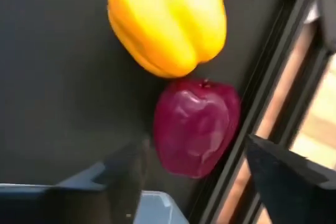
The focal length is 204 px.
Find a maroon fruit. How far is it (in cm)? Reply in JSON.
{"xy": [196, 127], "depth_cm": 14.7}
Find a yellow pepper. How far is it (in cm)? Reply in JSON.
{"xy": [168, 31], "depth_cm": 12.7}
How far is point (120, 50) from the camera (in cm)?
18.2
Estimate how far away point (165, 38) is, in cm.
12.7
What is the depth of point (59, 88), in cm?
17.5
